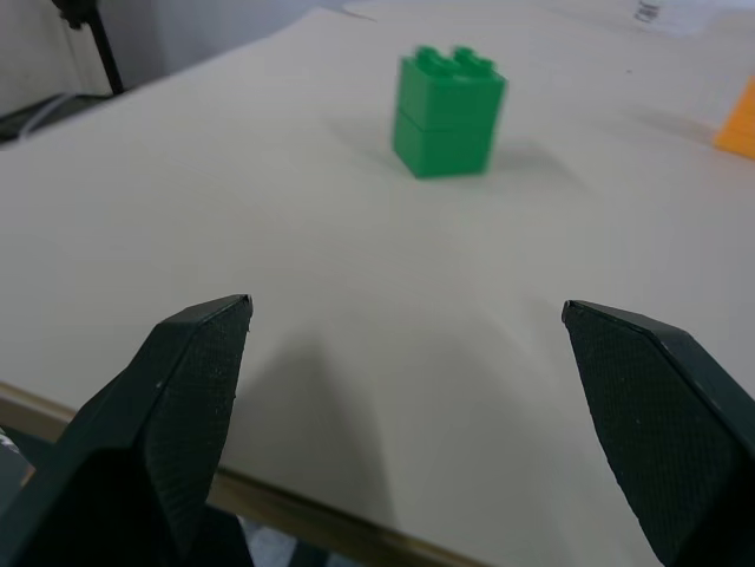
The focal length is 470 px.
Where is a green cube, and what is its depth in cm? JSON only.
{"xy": [448, 113], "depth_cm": 18.2}
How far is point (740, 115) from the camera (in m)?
0.23
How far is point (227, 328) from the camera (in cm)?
8.6
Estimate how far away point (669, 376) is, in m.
0.07
